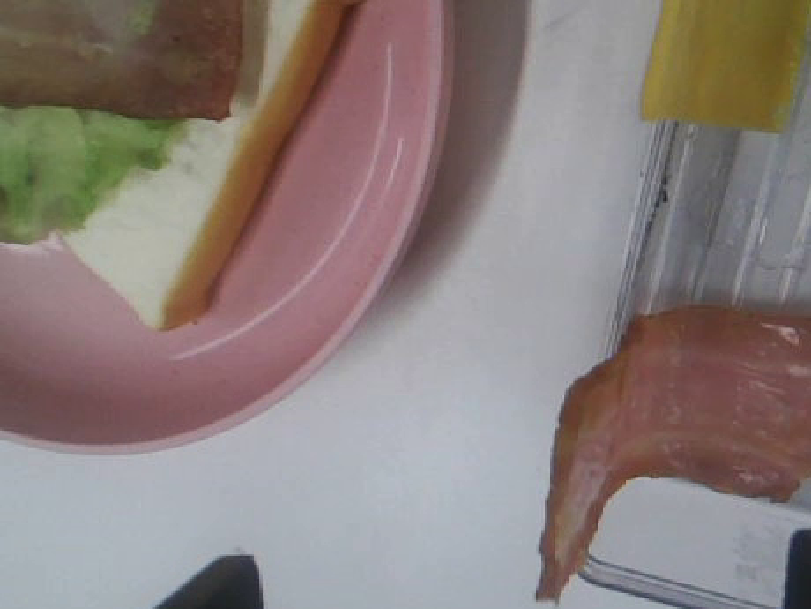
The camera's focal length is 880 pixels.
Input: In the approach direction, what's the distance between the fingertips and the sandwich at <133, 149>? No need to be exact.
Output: 12cm
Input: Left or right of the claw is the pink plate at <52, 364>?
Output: left
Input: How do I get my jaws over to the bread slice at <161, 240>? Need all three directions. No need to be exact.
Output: left: 8cm, up: 2cm and forward: 12cm
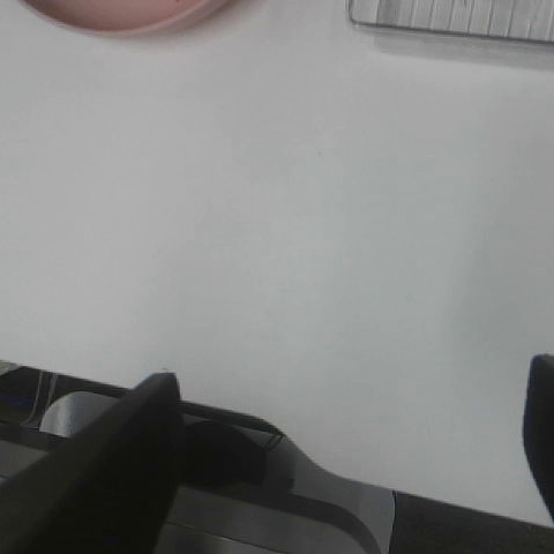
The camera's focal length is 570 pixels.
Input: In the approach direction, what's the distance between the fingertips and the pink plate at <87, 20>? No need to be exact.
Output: 28cm
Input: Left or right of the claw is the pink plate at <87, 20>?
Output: left
